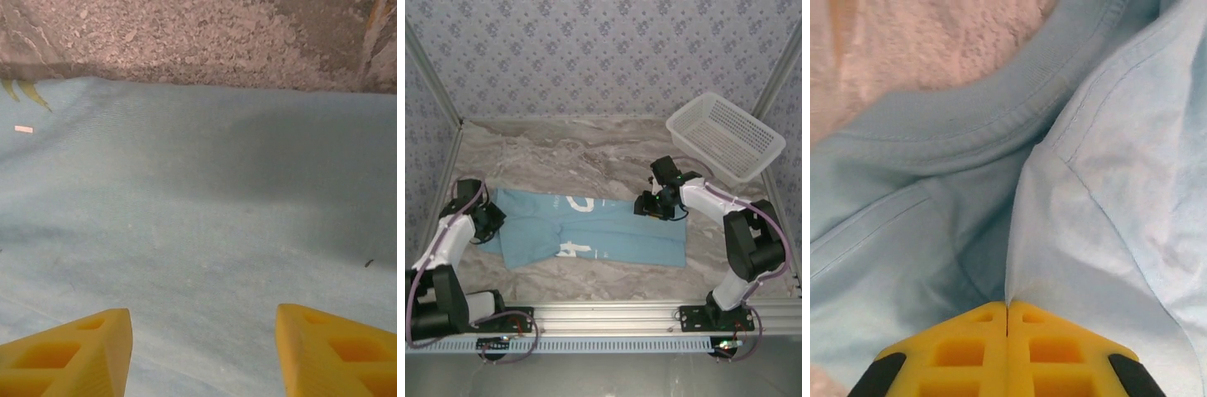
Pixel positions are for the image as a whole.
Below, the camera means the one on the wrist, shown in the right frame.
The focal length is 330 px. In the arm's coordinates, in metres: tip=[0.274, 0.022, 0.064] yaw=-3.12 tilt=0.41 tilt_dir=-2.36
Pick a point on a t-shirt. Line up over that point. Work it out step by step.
T-shirt: pixel (1130, 166)
Where the gripper would land: (974, 266)
Error right in the picture ≈ 0.070 m
Error up in the picture ≈ 0.040 m
Picture right, in the arm's axes = (cos(yaw), sin(yaw)) = (cos(-3.12), sin(-3.12)) = (-1.000, -0.022)
Picture up, in the arm's axes = (-sin(yaw), cos(yaw)) = (0.022, -1.000)
Move = error right × picture right + error up × picture up = 0.070 × (-1.000, -0.022) + 0.040 × (0.022, -1.000) = (-0.069, -0.042) m
Goal = tip + move = (0.274, 0.022) + (-0.069, -0.042) = (0.205, -0.020) m
Length of the move = √((-0.069)² + (-0.042)²) = 0.081 m
Lined up already (within 0.02 m)? 0.081 ≥ 0.02, so no
